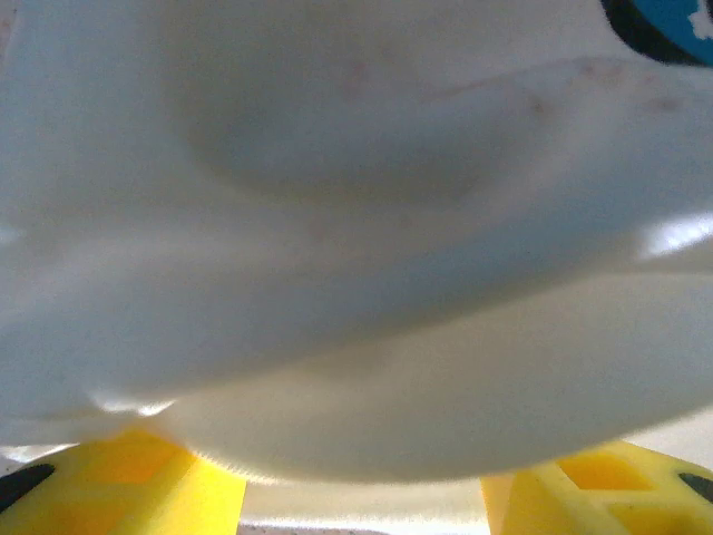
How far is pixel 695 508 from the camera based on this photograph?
0.183ft

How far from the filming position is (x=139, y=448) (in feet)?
0.233

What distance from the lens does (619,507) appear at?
2.25 inches

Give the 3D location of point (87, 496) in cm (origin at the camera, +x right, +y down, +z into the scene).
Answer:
(-3.7, 3.2, 5.9)

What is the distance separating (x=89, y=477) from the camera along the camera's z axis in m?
0.063

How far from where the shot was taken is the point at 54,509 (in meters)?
0.057

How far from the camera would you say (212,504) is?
73 mm

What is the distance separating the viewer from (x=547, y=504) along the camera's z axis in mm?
60

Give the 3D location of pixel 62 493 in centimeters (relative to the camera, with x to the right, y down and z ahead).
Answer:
(-4.0, 3.1, 5.9)

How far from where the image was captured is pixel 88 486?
61 millimetres

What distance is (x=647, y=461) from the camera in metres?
0.066

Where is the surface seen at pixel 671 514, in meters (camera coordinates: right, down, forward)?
(0.041, 0.033, 0.057)
